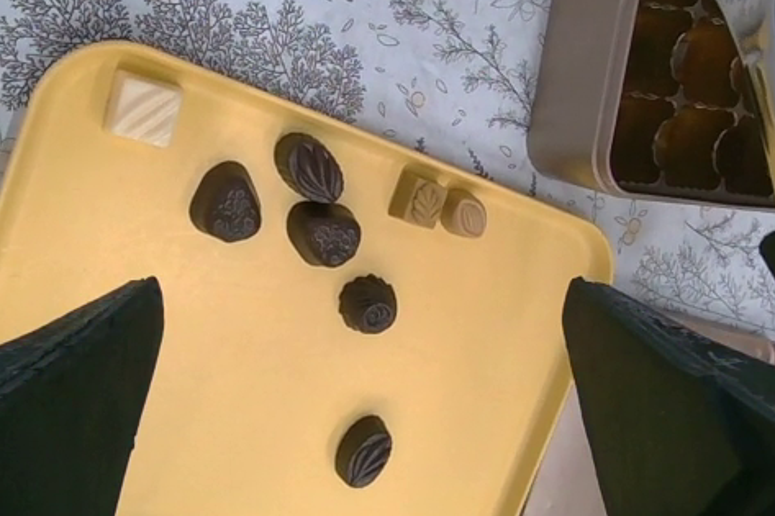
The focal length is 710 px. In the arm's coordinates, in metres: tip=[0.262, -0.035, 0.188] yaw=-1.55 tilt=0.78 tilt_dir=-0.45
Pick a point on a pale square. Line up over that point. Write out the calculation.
Pale square: at (141, 107)
Where the gripper would land: (210, 184)
Gap right in the image ~ -0.026 m
Gap up in the image ~ 0.033 m
Image right, in the arm's axes = (cos(yaw), sin(yaw)) = (cos(-1.55), sin(-1.55)) = (0.021, -1.000)
Image up, in the arm's axes = (-sin(yaw), cos(yaw)) = (1.000, 0.021)
Move = gap right * image right + gap up * image up = -0.026 * (0.021, -1.000) + 0.033 * (1.000, 0.021) = (0.032, 0.027) m
Target = tip + move = (0.262, -0.035) + (0.032, 0.027) = (0.294, -0.008) m
Distance to move = sqrt(0.032**2 + 0.027**2) = 0.042 m
Lined up to begin with (within 0.02 m)? 0.042 >= 0.02, so no
